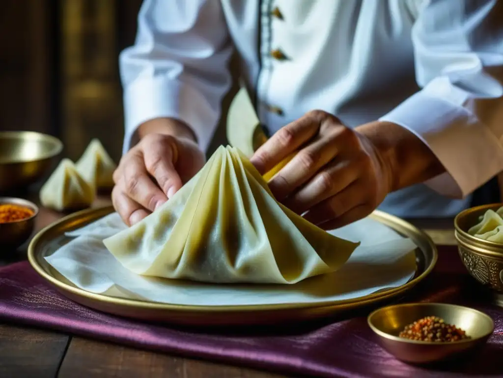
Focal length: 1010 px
Could you estimate how far the white parchment paper is from the camera?
A) 134.8 centimeters
B) 92.8 centimeters
C) 195.6 centimeters
D) 283.8 centimeters
B
The pleated dough @ (228, 233) — how long is it?
A) 107.5 centimeters
B) 23.4 centimeters
C) 50.1 centimeters
B
Tell me the actual length of the brass tray @ (215, 312).
A) 105.2 centimeters
B) 33.8 centimeters
C) 49.4 centimeters
D) 72.1 centimeters
B
Counting whichever dimension is longest, which is bigger, the white parchment paper or the brass bowl @ (429, 349)?
A) the white parchment paper
B) the brass bowl
A
please estimate depth for the brass bowl @ (429, 349)
A) 348.3 centimeters
B) 165.8 centimeters
C) 78.9 centimeters
D) 37.6 centimeters
C
